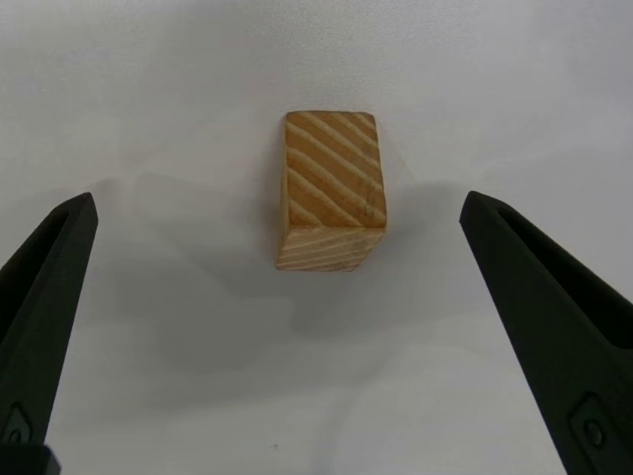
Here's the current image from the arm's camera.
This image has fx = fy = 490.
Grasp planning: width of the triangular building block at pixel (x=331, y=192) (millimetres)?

26

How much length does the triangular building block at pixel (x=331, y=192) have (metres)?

0.05

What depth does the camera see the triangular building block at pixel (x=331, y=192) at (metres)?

0.12

